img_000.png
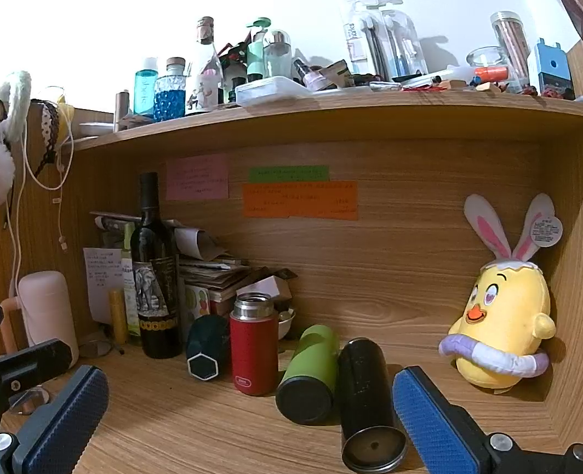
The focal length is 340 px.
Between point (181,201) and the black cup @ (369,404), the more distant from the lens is point (181,201).
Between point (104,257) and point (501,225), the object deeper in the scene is point (104,257).
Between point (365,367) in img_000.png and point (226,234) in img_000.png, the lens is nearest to point (365,367) in img_000.png.
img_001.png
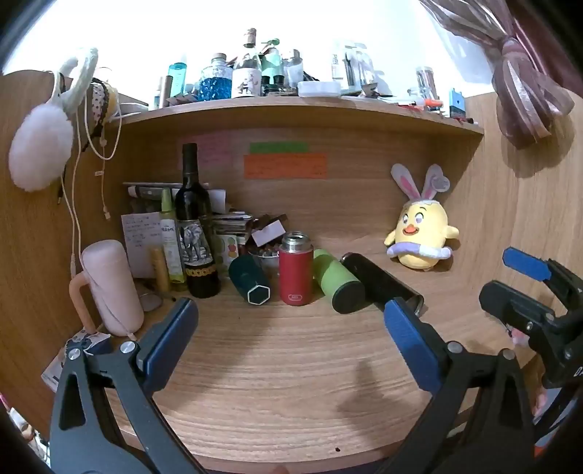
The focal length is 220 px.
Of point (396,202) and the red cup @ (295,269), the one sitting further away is point (396,202).
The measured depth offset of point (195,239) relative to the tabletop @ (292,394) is 0.154 metres.
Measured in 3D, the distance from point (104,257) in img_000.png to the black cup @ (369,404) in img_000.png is 0.501 metres.
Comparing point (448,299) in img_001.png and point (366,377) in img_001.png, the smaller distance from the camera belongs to point (366,377) in img_001.png.
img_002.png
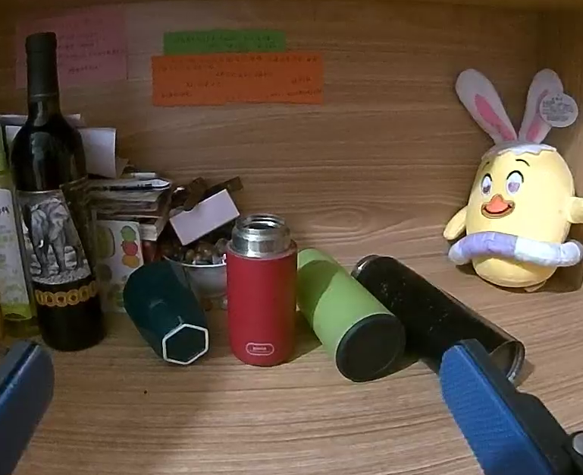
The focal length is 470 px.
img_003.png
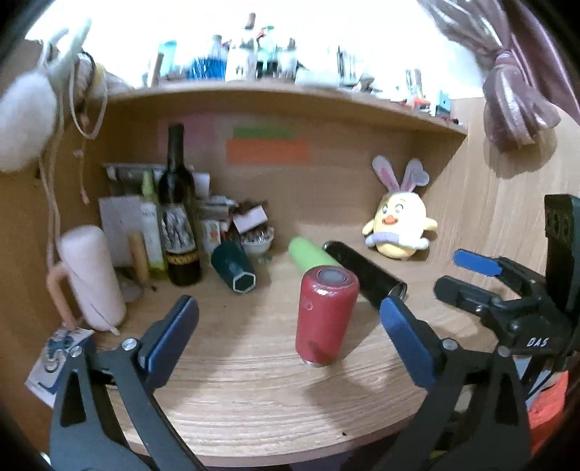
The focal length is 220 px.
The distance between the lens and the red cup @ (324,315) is 0.205 metres.
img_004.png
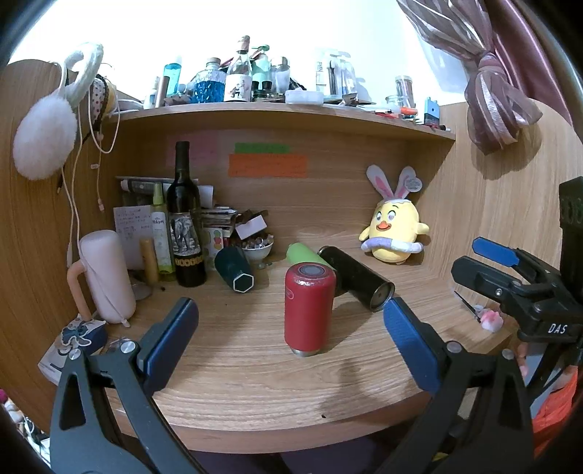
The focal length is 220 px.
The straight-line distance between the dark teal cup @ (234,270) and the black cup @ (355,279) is 0.233 metres.
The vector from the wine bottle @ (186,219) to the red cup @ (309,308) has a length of 0.284 metres.
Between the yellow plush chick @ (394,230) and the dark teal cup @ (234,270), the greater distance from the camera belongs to the yellow plush chick.
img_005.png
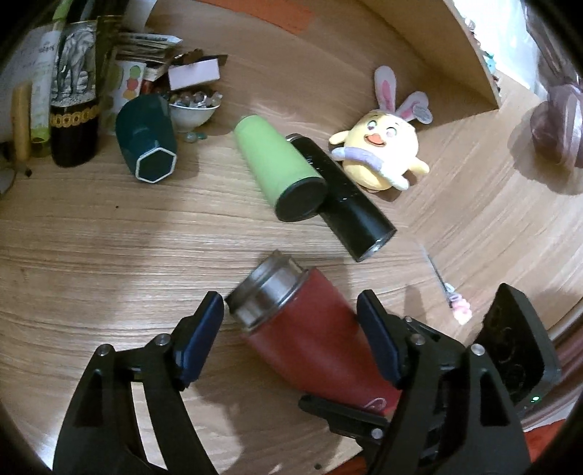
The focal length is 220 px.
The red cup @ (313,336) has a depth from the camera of 0.104 metres.
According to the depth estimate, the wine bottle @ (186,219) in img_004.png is 0.388 metres from the camera.
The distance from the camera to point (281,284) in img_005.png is 0.111 metres.
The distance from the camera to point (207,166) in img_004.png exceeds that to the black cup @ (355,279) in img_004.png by 0.141 metres.
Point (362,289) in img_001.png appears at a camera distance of 0.361 metres.
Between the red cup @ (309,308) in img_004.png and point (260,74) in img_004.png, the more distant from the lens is point (260,74) in img_004.png.
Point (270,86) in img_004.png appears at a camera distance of 0.398 metres.
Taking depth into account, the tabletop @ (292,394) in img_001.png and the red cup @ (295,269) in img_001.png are 0.204 metres apart.
